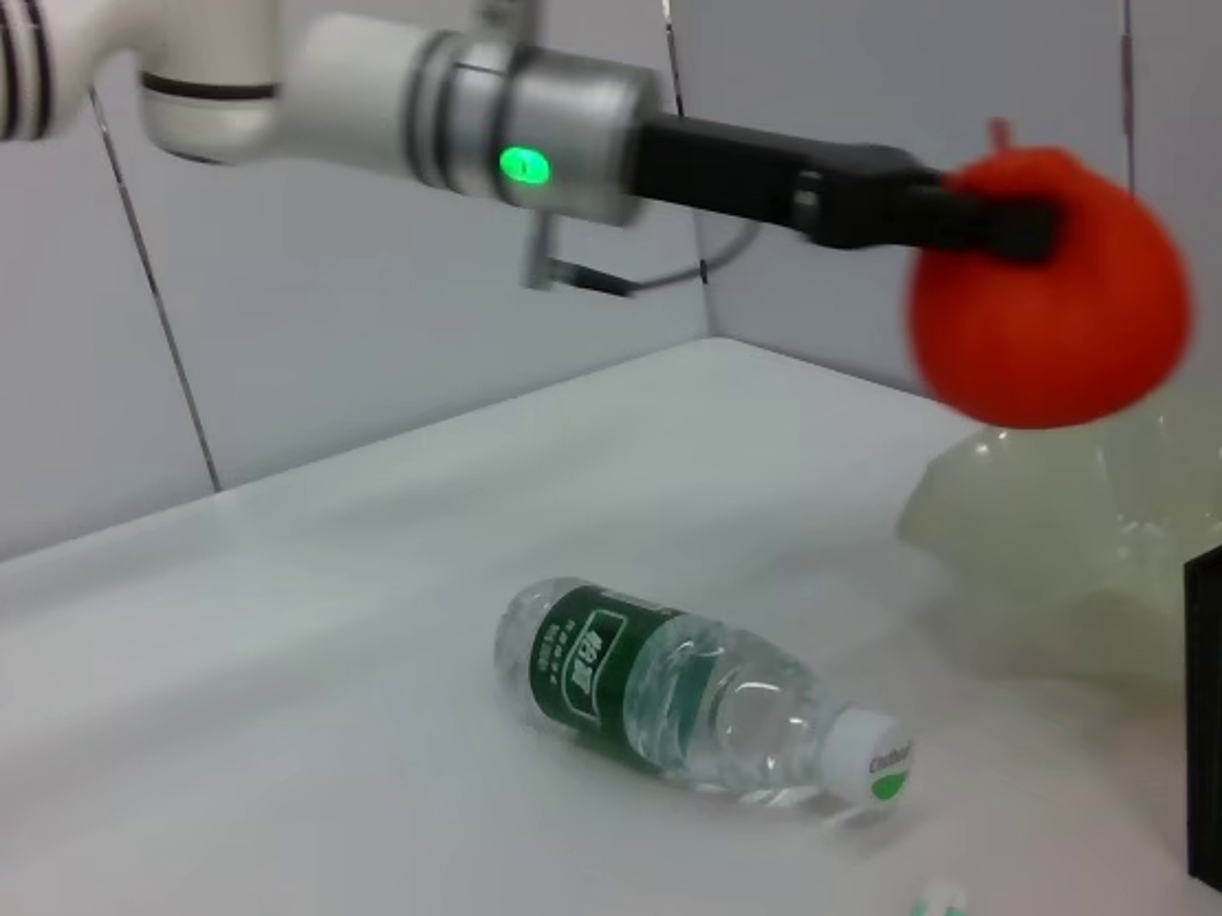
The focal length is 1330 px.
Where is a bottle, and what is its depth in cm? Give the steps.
Location: (696, 701)
Endpoints: (671, 782), (733, 627)
Apparent size = sqrt((733 - 671)^2 + (782 - 627)^2) = 167 px
Physical size ≈ 6.4 cm
Distance from the camera = focal length * physical size / apparent size = 1330 * 6.4 / 167 = 51.0 cm
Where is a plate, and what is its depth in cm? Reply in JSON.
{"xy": [1057, 562], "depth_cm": 60.5}
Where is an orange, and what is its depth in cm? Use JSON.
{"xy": [1049, 307], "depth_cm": 43.4}
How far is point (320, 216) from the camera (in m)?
0.91
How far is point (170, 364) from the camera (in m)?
0.90
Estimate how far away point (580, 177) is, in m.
0.47
